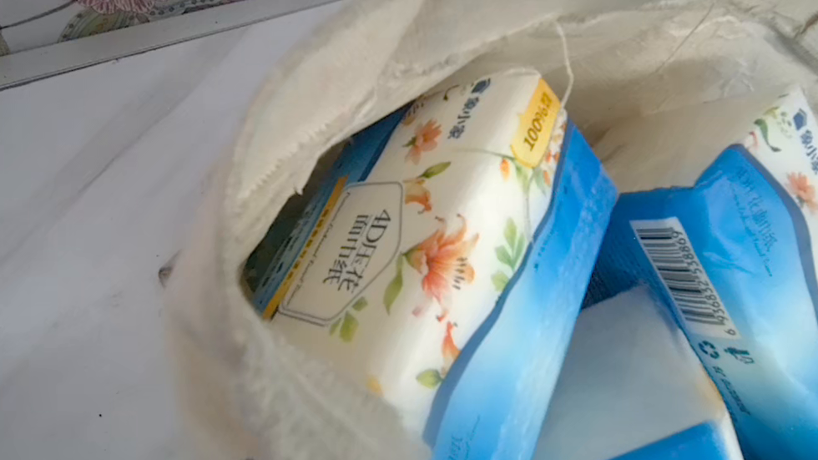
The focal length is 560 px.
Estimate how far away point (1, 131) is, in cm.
33.0
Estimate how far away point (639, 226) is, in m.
0.180
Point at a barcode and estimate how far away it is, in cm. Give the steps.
Pixel: (663, 240)
Edge pixels: (653, 221), (713, 333)
Apparent size = √((713 - 653)² + (333 - 221)²) = 127 px
Physical size ≈ 4.1 cm
Depth = focal length × physical size / apparent size = 560 × 4.1 / 127 = 18.1 cm
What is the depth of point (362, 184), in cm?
15.0
